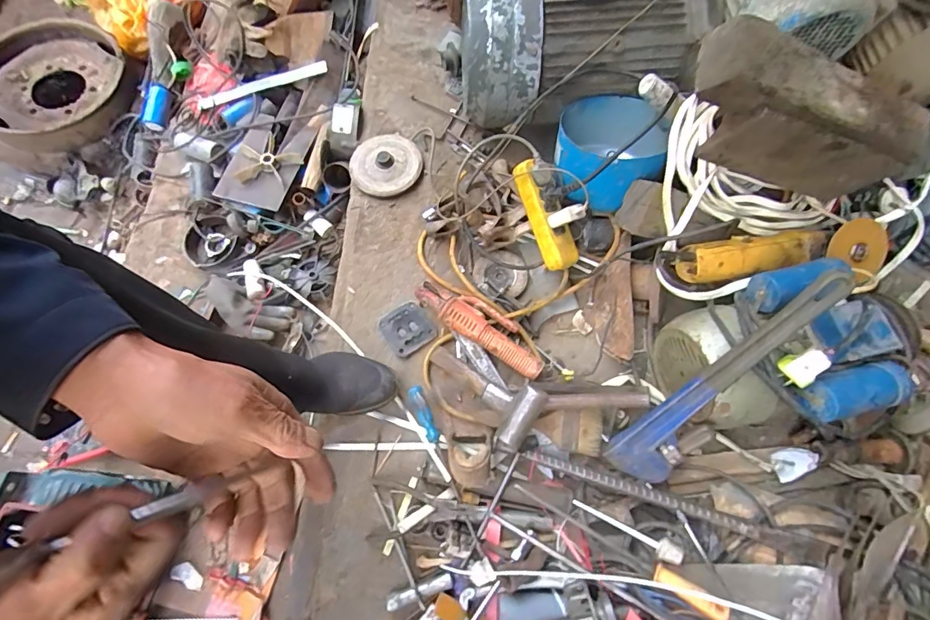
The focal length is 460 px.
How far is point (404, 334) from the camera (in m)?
0.78
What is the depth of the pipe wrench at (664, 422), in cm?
58.1
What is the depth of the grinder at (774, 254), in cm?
67.4
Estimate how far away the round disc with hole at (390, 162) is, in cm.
91.1
